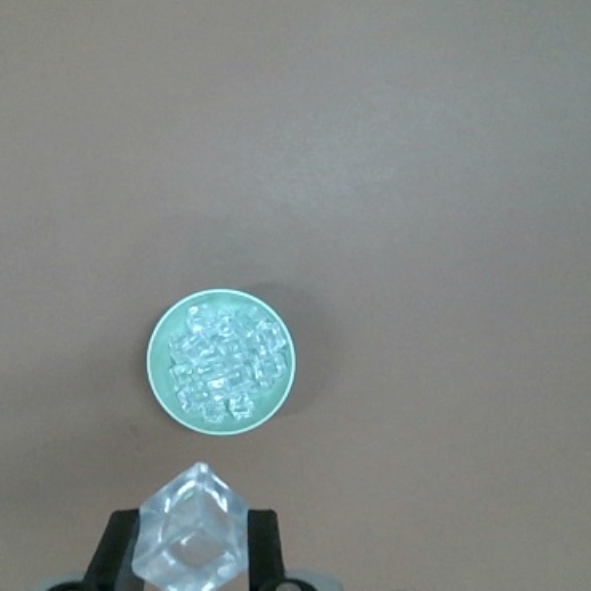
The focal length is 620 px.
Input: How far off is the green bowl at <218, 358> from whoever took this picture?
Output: 58.0 centimeters
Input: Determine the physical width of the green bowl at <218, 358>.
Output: 13.7 centimeters
